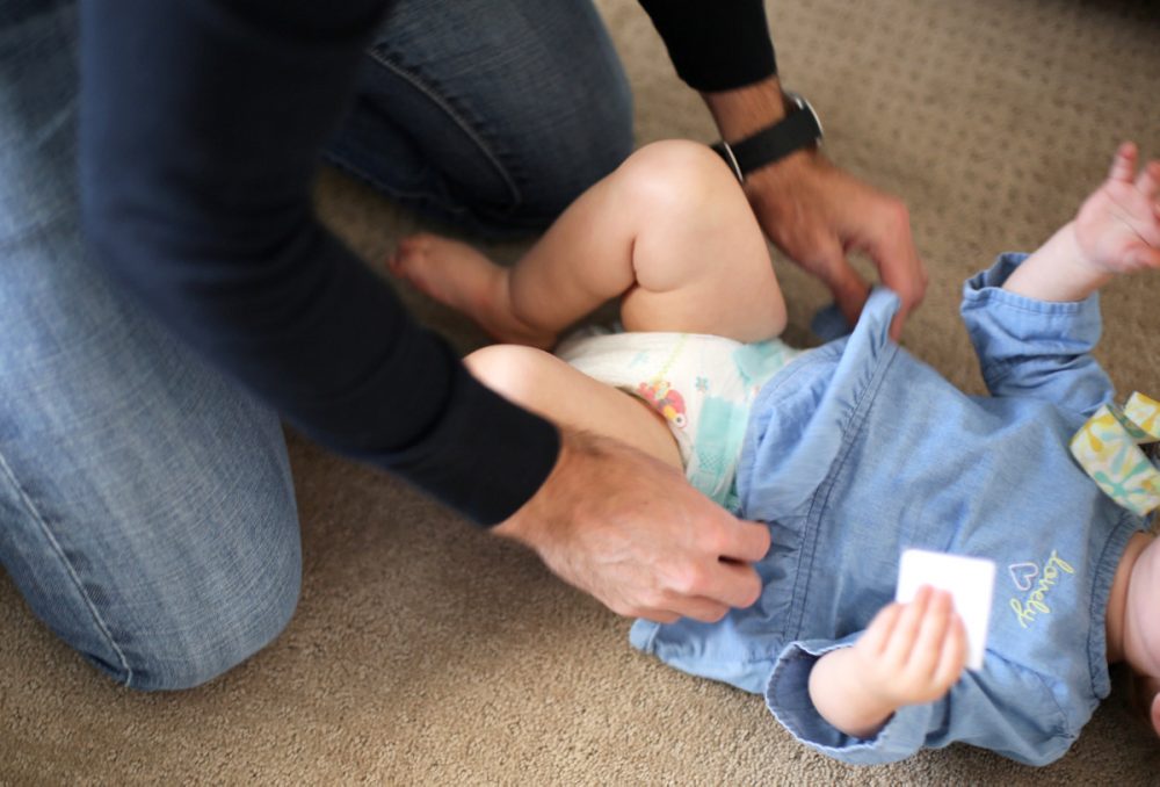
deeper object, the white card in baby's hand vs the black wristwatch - The black wristwatch
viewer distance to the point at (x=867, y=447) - 39.1 inches
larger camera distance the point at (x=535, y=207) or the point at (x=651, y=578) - The point at (x=535, y=207)
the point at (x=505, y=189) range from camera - 46.3 inches
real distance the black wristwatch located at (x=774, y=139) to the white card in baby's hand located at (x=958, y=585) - 12.7 inches
